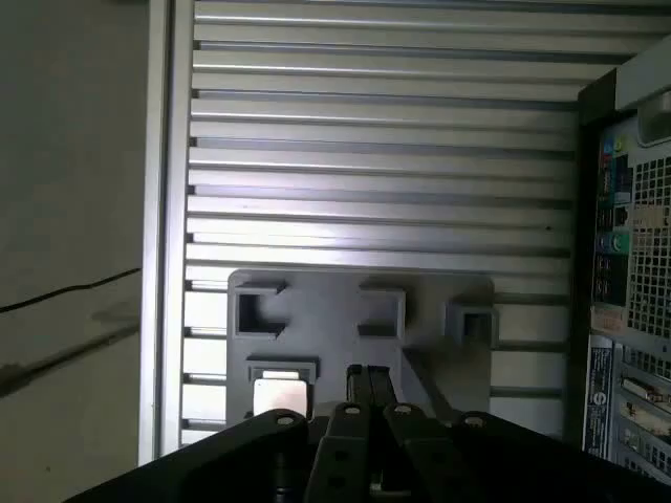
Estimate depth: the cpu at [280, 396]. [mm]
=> 327
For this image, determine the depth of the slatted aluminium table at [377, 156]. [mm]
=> 340
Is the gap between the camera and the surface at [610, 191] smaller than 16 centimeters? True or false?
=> False
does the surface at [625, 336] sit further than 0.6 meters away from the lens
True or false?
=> False
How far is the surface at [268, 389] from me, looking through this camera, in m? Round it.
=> 0.33
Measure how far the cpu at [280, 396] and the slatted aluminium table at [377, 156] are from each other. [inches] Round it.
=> 8
